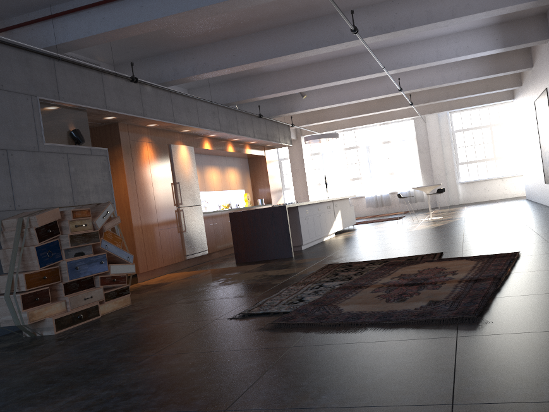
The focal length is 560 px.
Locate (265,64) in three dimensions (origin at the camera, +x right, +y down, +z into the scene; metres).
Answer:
(-0.17, -2.50, 9.92)

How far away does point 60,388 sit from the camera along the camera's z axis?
12.1 ft

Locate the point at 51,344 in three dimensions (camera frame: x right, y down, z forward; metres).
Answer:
(-2.04, 1.27, 5.24)

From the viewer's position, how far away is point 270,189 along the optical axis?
16164mm

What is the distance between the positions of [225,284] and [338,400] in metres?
5.15

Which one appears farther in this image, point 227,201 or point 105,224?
point 227,201

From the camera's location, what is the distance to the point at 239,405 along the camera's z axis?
2.83 meters

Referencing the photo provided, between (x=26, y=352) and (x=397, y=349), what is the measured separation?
133 inches

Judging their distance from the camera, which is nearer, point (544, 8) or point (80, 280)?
point (80, 280)

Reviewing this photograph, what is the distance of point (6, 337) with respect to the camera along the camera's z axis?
5.95m

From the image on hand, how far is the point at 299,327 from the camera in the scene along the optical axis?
439cm

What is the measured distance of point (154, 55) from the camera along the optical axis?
10.2m

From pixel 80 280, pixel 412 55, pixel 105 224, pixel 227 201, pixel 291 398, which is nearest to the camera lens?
pixel 291 398

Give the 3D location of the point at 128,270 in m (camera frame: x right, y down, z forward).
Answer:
(-1.84, 0.82, 7.15)

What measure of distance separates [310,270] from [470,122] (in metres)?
16.6

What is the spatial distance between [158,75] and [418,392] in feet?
28.8

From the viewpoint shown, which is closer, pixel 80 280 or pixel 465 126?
pixel 80 280

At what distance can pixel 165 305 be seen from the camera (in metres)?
6.58

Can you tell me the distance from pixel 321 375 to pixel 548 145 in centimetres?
1148

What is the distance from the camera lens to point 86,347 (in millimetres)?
4860

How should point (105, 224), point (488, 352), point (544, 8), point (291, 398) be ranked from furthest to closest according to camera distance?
point (544, 8) → point (105, 224) → point (488, 352) → point (291, 398)

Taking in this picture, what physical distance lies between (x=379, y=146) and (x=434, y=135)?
2304mm

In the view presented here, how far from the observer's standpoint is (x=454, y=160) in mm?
22362
